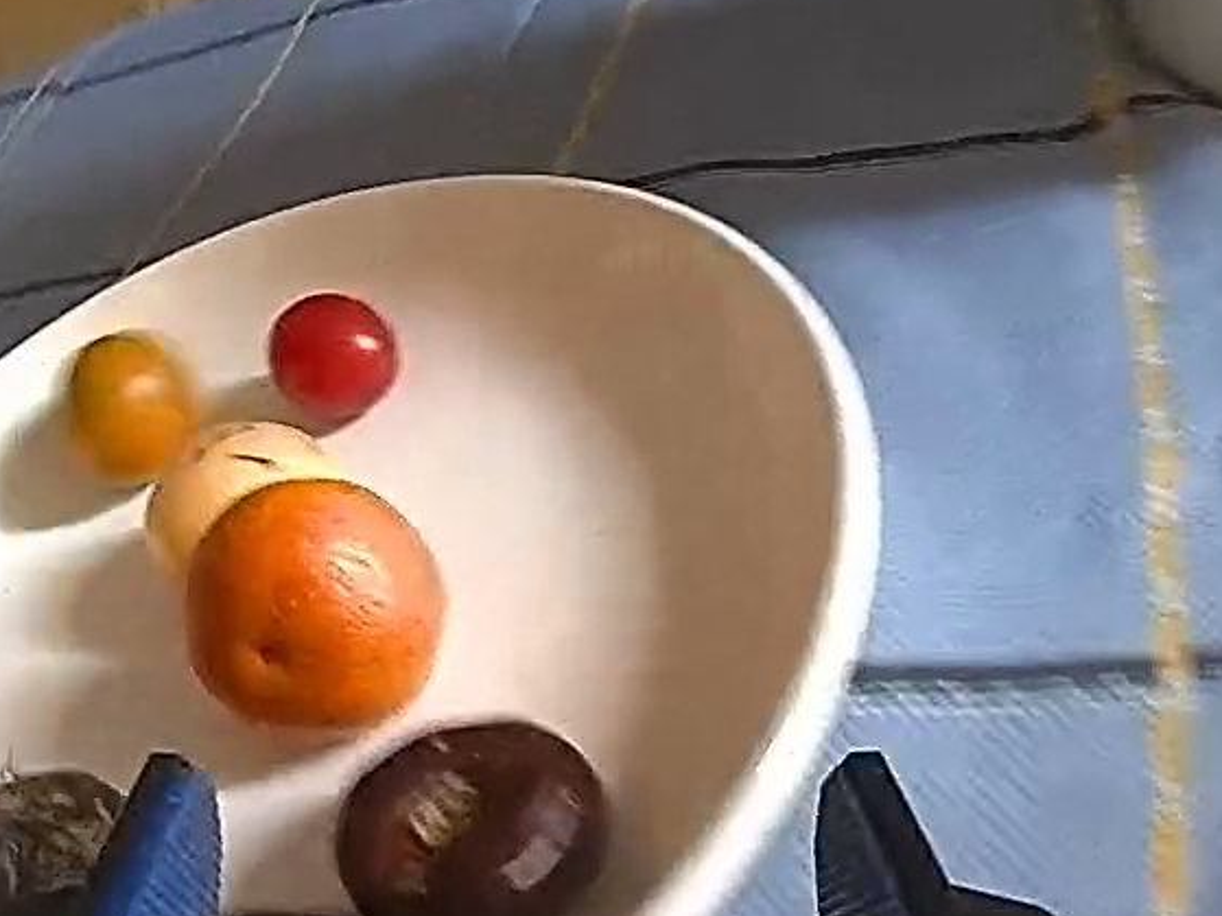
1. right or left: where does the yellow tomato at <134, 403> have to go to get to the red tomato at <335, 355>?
right
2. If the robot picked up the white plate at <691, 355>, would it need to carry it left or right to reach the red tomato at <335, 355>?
left
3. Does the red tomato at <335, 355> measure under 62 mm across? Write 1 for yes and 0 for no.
1
